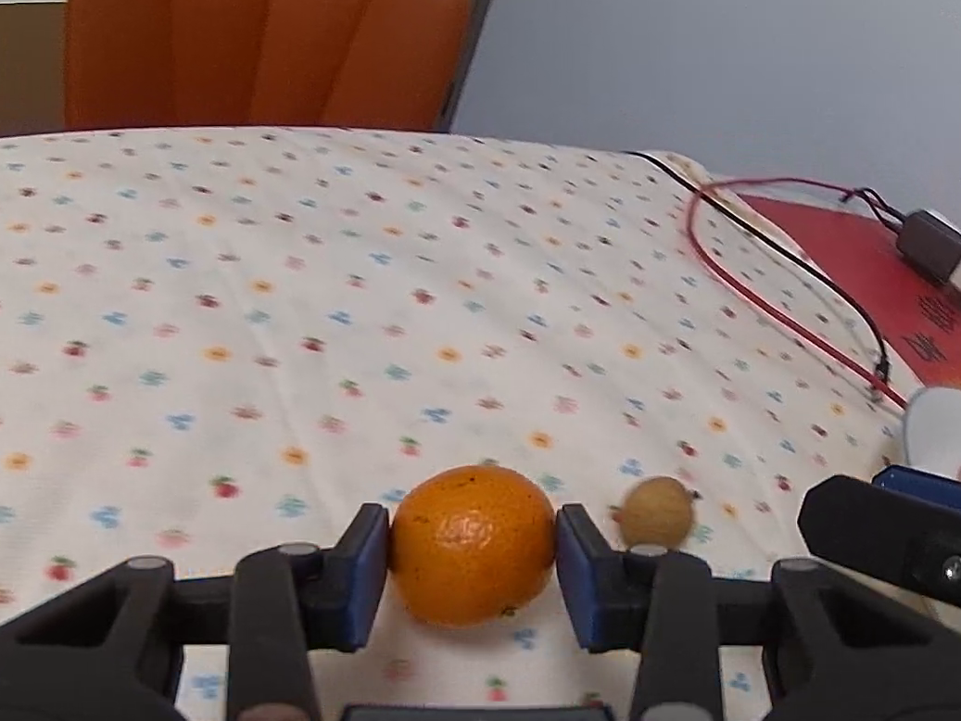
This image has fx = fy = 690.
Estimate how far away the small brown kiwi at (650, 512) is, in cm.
22.7
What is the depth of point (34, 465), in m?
0.178
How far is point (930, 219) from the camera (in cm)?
54.4
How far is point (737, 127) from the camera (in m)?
1.086
